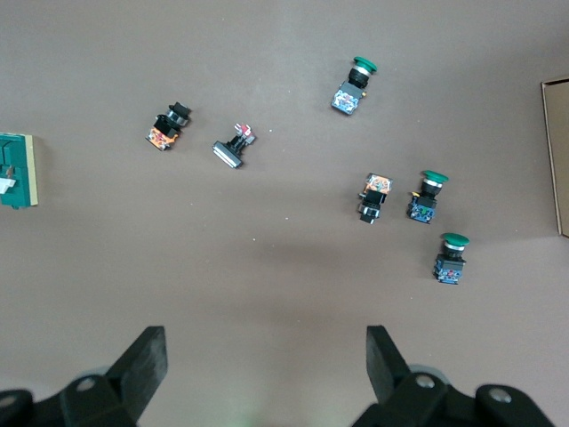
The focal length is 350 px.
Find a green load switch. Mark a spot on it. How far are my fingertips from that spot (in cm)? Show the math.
Where the fingertips would meet: at (264, 340), depth ~ 16.4 cm
Green load switch: at (19, 187), depth ~ 57.2 cm
Forward = object depth - fingertip depth = 57.2 - 16.4 = 40.8 cm
Right of the fingertips ~ -43.9 cm
Down from the fingertips ~ -10.6 cm
Distance = sqrt(forward**2 + right**2 + down**2) = sqrt(40.8**2 + (-43.9)**2 + (-10.6)**2) = 60.9 cm
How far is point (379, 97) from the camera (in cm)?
52.7
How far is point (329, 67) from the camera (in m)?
0.523
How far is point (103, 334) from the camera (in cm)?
65.8
